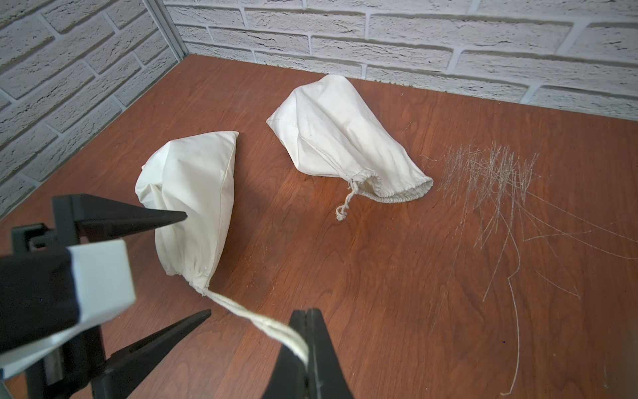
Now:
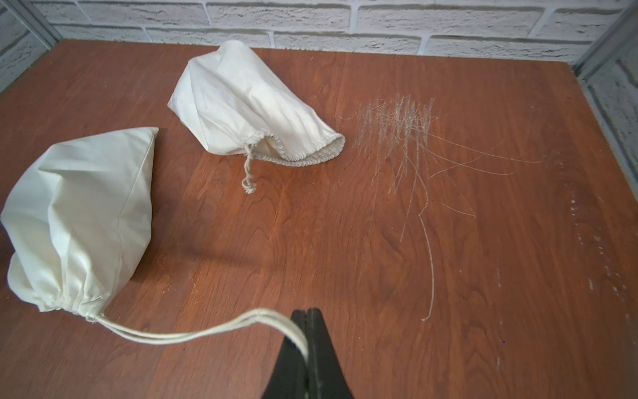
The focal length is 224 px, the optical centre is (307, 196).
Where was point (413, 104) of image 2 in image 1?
[512, 157]
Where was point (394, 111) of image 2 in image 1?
[488, 160]
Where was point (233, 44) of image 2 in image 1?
[336, 78]
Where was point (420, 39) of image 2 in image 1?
[527, 87]
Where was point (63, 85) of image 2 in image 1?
[186, 91]
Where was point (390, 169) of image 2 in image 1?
[477, 221]
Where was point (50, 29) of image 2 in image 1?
[182, 45]
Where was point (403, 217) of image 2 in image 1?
[488, 276]
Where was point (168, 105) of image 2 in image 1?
[267, 121]
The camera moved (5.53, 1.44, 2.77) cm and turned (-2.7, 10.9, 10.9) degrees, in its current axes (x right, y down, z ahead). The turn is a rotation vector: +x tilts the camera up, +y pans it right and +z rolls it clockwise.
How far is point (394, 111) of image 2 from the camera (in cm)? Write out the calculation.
Same point in image 1: (488, 160)
Lens distortion: small
With the camera's turn undone = (488, 160) rotated by (2.7, -10.9, -10.9) degrees = (419, 128)
Disparity in x = 419 - 394 = 25 px
Pixels from centre = 419 - 307 = 112 px
Depth = (focal length · move right - pixels from centre · move ahead) / disparity = (224 · 5.53 - 112 · 2.77) / 25 = (1238.72 - 310.24) / 25 = 928.48 / 25 = 37.1 cm
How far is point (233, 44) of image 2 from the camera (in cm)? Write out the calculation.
Same point in image 1: (336, 78)
Lens distortion: small, but non-square pixels can throw off triangulation
Depth ≈ 35.6 cm
